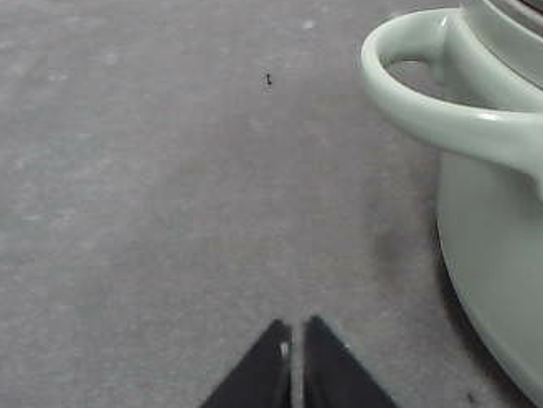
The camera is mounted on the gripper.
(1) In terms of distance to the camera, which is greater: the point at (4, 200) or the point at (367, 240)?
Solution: The point at (4, 200).
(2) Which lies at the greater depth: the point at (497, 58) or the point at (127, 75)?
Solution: The point at (127, 75).
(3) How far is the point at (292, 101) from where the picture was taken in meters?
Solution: Around 0.449 m.
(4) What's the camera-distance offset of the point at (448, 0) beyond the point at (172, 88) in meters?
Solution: Around 0.076 m.
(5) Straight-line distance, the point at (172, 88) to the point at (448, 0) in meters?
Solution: Around 0.226 m.
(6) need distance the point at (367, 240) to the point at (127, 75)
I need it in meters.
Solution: Around 0.238 m.
